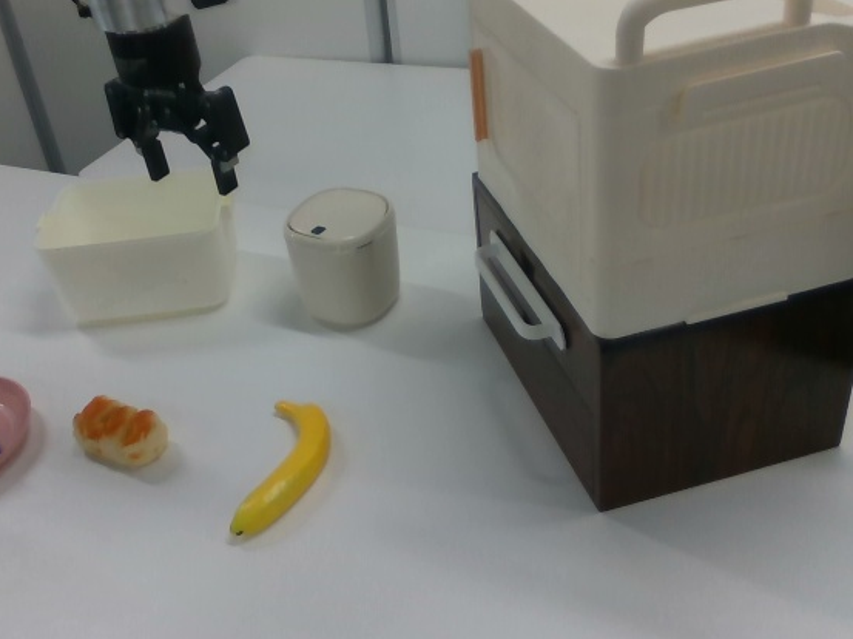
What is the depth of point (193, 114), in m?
0.845
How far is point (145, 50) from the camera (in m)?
0.801
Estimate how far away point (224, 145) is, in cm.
83.8
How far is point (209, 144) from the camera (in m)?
0.851
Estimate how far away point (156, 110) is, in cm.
86.6
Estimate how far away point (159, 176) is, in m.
0.933
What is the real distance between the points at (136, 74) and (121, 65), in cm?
1.8
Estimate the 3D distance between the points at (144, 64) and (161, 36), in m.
0.028
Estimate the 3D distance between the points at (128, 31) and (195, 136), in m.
0.107
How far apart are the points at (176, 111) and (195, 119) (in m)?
0.018
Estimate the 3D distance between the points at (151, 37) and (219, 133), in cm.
9.9
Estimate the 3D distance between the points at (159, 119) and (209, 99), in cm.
7.8
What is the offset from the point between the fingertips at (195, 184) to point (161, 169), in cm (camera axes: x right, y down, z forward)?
-3.7, -1.7, 1.9
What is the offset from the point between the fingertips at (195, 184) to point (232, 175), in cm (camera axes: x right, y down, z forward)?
4.2, -0.5, -4.2
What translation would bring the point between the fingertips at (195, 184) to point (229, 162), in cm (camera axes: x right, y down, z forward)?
4.0, -1.6, -4.8
